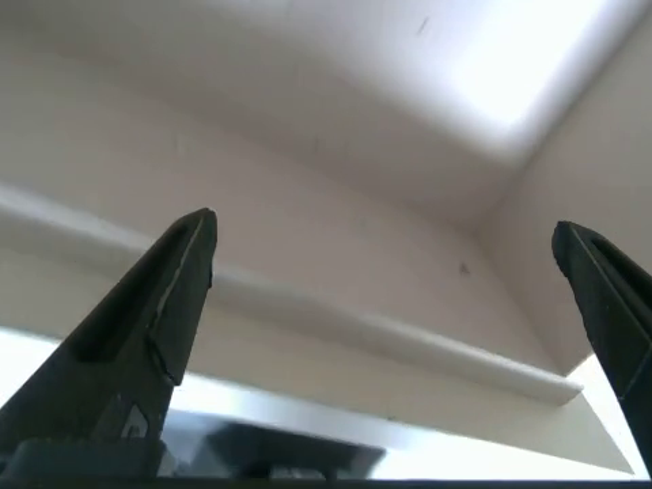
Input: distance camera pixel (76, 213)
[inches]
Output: 6.2 in
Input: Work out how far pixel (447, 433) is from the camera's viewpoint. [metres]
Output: 0.175 m
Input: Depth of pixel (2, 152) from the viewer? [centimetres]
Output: 16.2 cm
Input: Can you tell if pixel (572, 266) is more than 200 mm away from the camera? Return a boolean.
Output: false
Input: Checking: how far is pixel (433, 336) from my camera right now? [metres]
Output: 0.196 m
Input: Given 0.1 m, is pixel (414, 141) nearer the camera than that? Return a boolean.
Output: false
